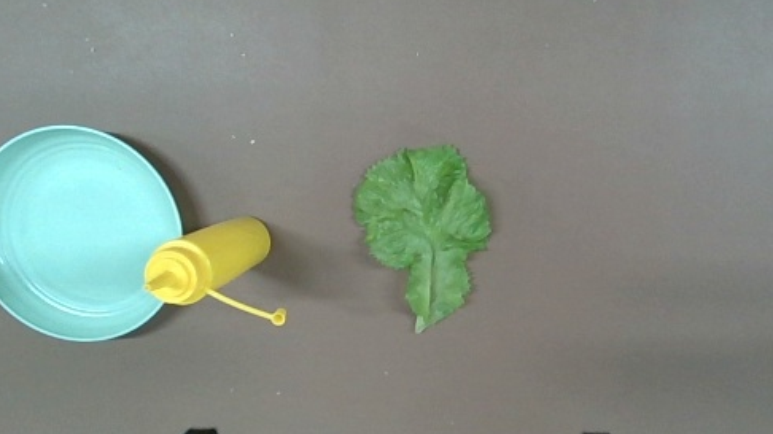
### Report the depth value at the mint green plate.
56.8 cm

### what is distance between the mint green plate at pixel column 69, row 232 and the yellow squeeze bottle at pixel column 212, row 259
21.4 cm

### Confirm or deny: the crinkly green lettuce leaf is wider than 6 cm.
yep

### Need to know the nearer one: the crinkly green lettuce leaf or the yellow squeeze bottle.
the yellow squeeze bottle

